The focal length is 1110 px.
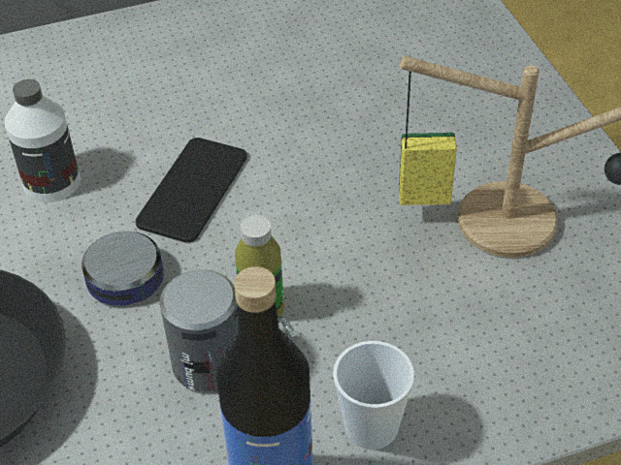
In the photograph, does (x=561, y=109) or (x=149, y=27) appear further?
(x=149, y=27)

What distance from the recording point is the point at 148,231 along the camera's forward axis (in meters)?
1.26

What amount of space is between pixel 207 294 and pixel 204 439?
14.4 cm

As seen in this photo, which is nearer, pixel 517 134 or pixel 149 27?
pixel 517 134

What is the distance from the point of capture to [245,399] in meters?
0.87

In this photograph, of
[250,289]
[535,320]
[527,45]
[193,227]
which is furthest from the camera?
[527,45]

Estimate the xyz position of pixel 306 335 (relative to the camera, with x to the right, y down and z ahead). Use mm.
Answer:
(-5, 108, 1155)

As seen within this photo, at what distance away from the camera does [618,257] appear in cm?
121.9

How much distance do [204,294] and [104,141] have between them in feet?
1.27

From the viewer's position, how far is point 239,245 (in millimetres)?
1107

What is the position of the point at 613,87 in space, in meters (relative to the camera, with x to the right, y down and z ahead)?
(0.735, -0.351, 2.680)

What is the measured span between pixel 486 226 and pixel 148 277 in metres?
0.38

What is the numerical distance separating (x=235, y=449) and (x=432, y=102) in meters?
0.62

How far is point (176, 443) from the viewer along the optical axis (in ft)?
3.51

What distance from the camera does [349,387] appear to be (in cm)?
106.0

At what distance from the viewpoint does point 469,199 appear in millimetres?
1265

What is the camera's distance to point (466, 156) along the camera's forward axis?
1.33 meters
